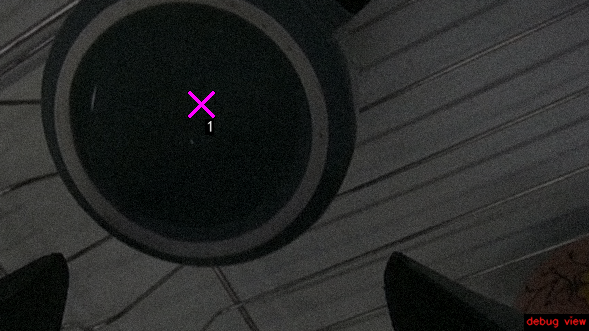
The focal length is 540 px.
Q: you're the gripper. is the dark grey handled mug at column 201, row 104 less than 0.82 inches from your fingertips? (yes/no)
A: No
